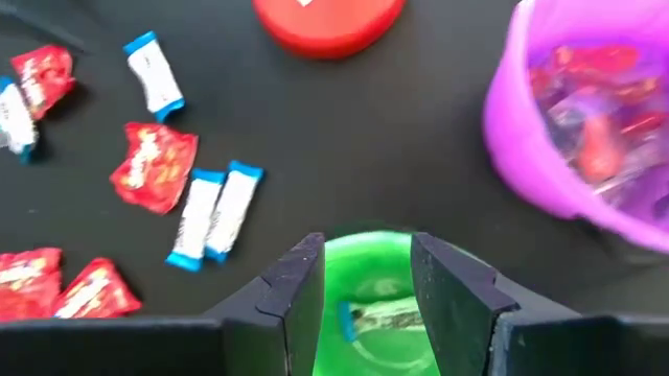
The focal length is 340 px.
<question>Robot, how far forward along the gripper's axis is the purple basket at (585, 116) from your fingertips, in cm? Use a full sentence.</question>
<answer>Ignoring sideways offset, the purple basket at (585, 116) is ahead of the fingertips along the approach axis by 14.1 cm.</answer>
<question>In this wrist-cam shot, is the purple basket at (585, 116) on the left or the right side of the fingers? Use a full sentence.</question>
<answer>Relative to my fingers, the purple basket at (585, 116) is on my right.</answer>
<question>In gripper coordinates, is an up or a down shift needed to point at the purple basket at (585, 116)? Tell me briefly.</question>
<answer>Go up.</answer>
